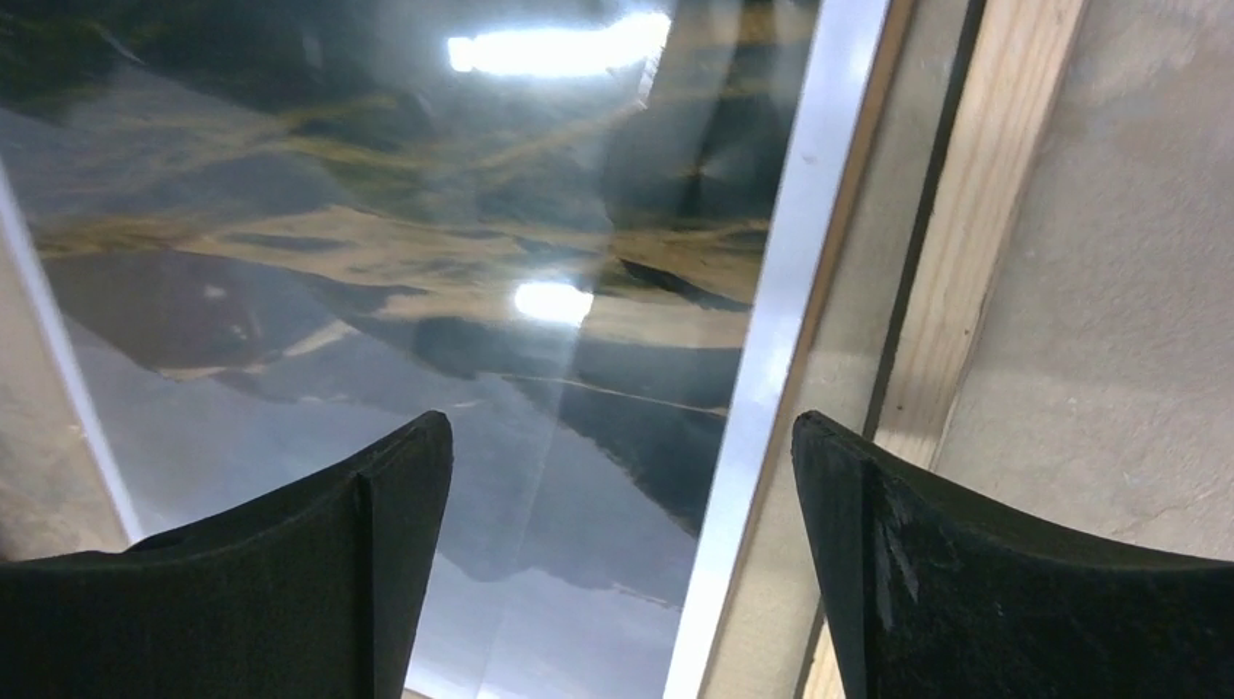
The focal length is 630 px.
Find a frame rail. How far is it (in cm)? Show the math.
Location: (977, 262)
Opposite edges: (932, 211), (1009, 235)
Apparent size = sqrt((1009 - 932)^2 + (235 - 211)^2) = 81 px
Actual size ≈ 1.8 cm
Depth = focal length * actual size / apparent size = 630 * 1.8 / 81 = 14.0 cm
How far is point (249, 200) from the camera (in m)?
0.202
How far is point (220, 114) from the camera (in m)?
0.190
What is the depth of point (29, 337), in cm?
27.9
